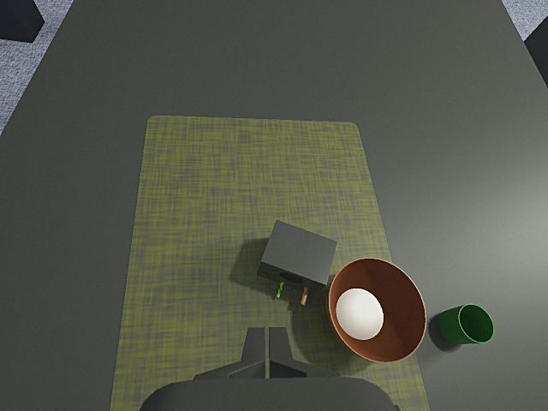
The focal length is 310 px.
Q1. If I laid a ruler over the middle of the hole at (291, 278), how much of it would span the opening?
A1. 3cm

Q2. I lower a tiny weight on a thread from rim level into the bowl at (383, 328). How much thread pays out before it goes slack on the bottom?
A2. 6cm

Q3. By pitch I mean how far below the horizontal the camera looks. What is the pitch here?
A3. 62 deg

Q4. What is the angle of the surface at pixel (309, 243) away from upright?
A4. 90 deg

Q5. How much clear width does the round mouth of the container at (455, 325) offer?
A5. 5cm

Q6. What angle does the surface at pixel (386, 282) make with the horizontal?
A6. 62 deg

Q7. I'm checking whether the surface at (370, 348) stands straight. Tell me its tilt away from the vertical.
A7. 37 deg

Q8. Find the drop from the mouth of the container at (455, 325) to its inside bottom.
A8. 4cm

